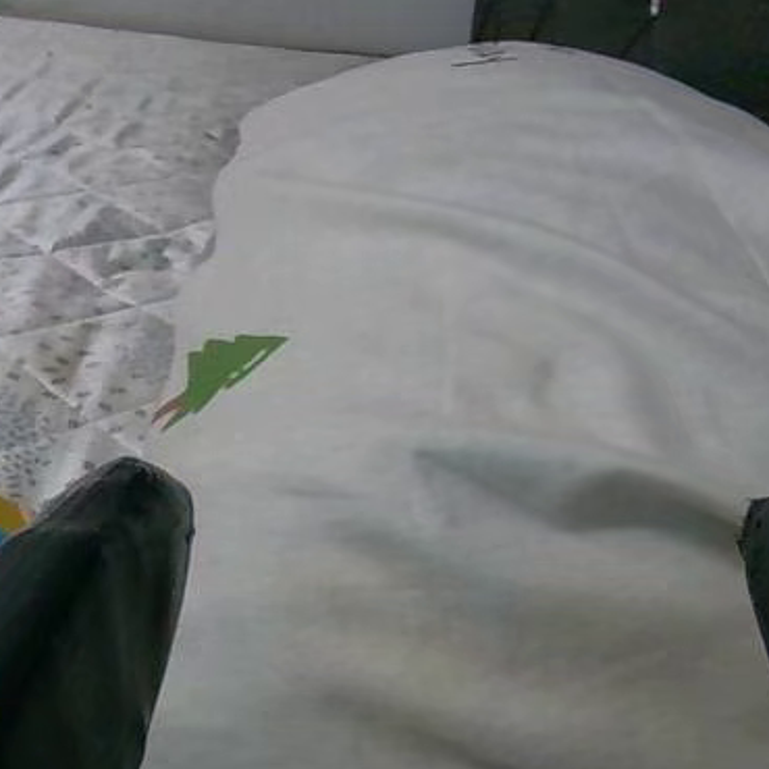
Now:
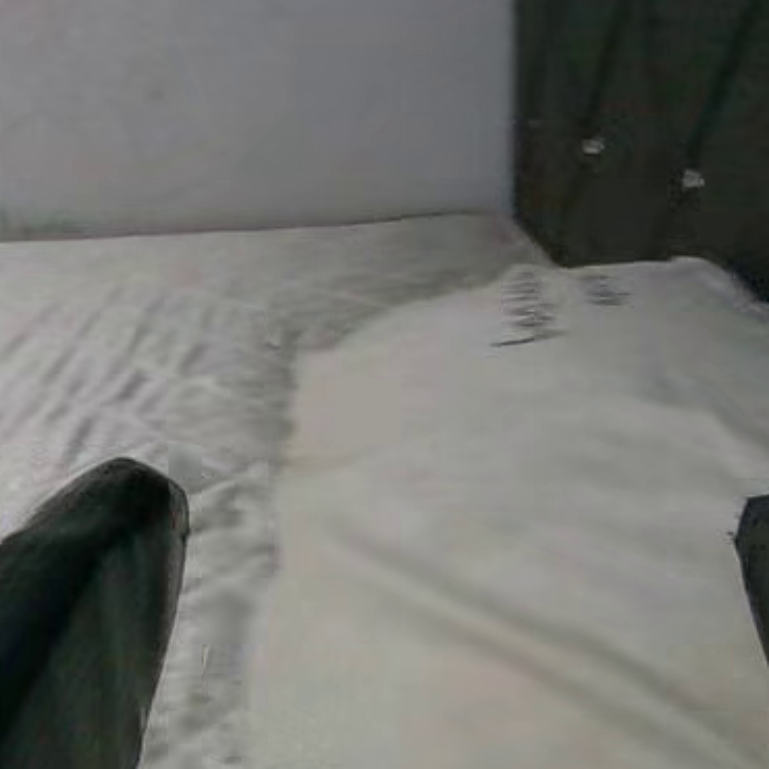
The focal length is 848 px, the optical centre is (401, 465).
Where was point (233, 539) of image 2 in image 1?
[160, 279]
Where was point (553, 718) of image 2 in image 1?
[479, 275]
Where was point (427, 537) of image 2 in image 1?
[372, 177]
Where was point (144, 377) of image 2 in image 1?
[74, 141]
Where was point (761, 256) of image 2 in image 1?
[706, 70]
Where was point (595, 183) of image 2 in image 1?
[556, 20]
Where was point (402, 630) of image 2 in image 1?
[342, 235]
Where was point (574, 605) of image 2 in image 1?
[507, 209]
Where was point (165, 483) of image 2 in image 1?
on the gripper
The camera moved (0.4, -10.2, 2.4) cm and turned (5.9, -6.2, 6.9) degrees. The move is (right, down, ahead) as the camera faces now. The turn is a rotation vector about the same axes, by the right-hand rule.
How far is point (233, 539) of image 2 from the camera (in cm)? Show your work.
In image 1: (160, 279)
Lens distortion: small
Without the rotation = (160, 279) rotated by (-5.9, 6.2, -6.9) degrees = (245, 396)
Shift in y = 396 - 539 = -143 px
Pixels from centre = 396 - 465 = -69 px
Depth = (focal length * move down - pixels from centre * move ahead) / shift = (848 * (-10.2) - (-69) * 2.4) / (-143) = (-8649.6 - (-165.6)) / (-143) = -8484 / (-143) = 59.3 cm
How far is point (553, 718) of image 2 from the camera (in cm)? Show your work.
In image 1: (479, 275)
Lens distortion: small
Without the rotation = (479, 275) rotated by (-5.9, 6.2, -6.9) degrees = (552, 349)
Shift in y = 349 - 718 = -369 px
Pixels from centre = 349 - 465 = -116 px
Depth = (focal length * move down - pixels from centre * move ahead) / shift = (848 * (-10.2) - (-116) * 2.4) / (-369) = (-8649.6 - (-278.4)) / (-369) = -8371.2 / (-369) = 22.7 cm
